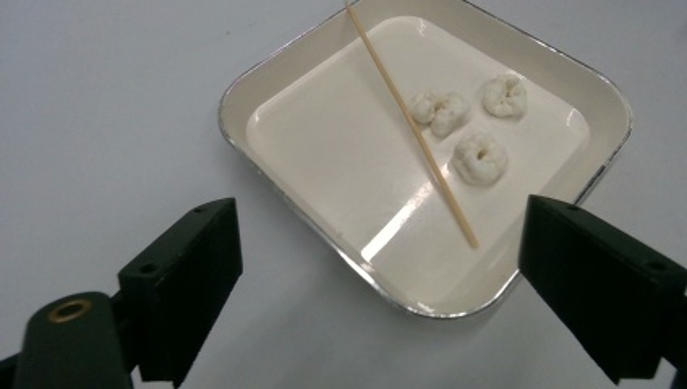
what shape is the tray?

It's roughly square with rounded corners.

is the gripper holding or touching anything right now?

No, the jaws are open and nothing is between them in their grip.

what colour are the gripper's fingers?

They look black, maybe a very dark green.

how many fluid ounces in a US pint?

16 fluid ounces

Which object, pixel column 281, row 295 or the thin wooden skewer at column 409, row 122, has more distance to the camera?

From the camera's viewpoint, the farther of pixel column 281, row 295 and the thin wooden skewer at column 409, row 122 is the thin wooden skewer at column 409, row 122.

